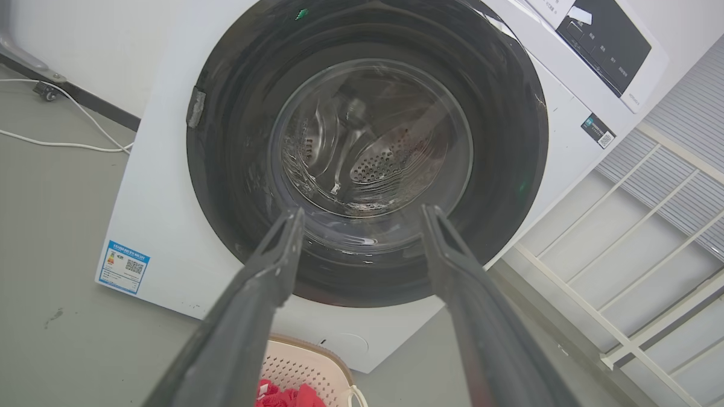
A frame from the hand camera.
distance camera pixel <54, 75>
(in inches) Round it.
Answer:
It's roughly 34 in from the lens.
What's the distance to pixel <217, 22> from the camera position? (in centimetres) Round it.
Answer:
That's 34 cm.
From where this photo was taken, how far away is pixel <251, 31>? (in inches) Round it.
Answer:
Maybe 13 in.
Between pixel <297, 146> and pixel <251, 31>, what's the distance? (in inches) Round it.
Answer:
Looks like 7 in.
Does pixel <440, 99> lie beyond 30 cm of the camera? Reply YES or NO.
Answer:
YES
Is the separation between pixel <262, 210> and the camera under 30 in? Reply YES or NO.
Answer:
YES
